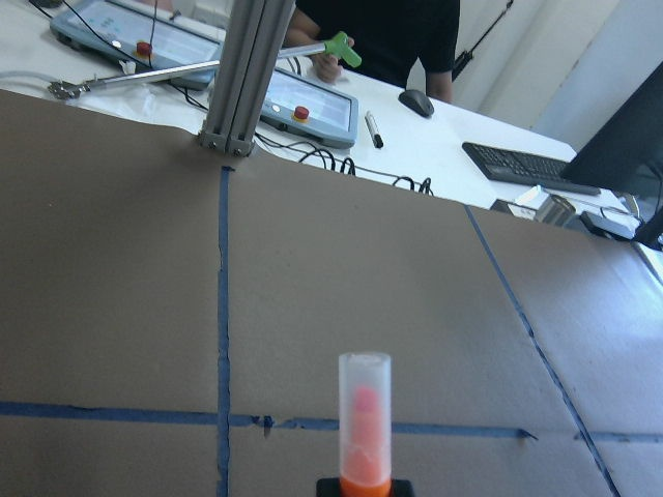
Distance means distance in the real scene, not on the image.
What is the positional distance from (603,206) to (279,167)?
1055 millimetres

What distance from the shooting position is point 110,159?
55.6cm

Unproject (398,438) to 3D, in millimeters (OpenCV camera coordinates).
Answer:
(59, 168, 432)

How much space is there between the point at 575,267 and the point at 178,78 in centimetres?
78.6

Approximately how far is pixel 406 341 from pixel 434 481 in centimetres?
15.0

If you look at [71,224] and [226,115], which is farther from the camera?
[226,115]

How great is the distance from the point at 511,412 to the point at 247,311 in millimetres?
295

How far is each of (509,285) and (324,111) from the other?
0.566 m

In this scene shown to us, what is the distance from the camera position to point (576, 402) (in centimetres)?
55.7

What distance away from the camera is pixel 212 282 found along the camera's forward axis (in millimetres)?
483

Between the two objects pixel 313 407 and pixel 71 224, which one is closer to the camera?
pixel 313 407

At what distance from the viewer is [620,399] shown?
0.592m

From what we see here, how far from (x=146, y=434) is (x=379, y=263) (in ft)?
1.120

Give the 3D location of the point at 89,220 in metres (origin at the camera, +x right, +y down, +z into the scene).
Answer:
(-0.242, -0.031, 0.480)

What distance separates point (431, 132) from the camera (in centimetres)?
126.6

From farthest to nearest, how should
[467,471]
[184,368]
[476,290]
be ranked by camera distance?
[476,290] > [467,471] > [184,368]

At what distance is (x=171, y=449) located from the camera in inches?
13.85

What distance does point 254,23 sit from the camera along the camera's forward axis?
530 millimetres

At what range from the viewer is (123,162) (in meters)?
0.562

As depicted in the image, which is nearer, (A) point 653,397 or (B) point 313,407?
(B) point 313,407

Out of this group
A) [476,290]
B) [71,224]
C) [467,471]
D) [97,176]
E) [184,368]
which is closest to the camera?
[184,368]

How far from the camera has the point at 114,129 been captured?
0.597 meters

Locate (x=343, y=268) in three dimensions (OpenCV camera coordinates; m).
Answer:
(0.014, 0.021, 0.573)
